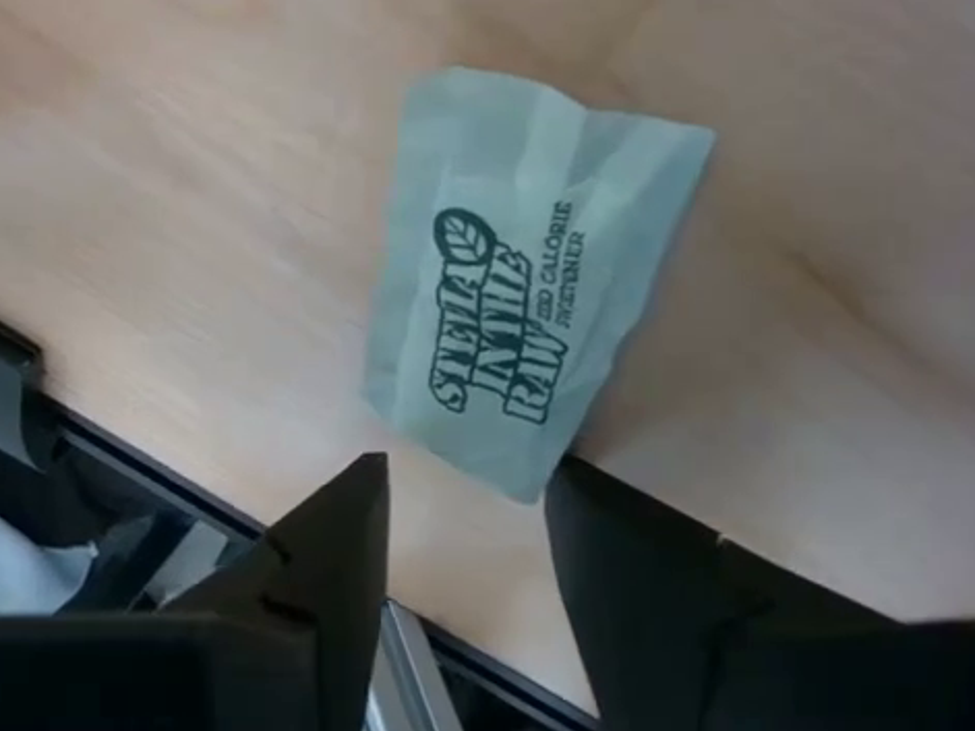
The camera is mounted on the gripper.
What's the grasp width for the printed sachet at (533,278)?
3.5 cm
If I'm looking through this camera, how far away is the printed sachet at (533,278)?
8.7 cm
